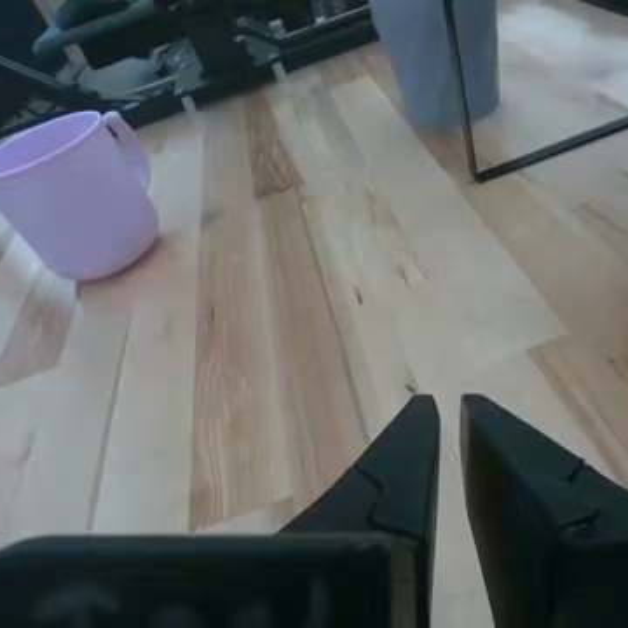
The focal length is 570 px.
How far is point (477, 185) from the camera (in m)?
0.358
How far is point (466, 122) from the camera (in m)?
0.342
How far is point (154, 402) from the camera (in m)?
0.285
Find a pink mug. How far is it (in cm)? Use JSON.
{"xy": [63, 177], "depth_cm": 34.2}
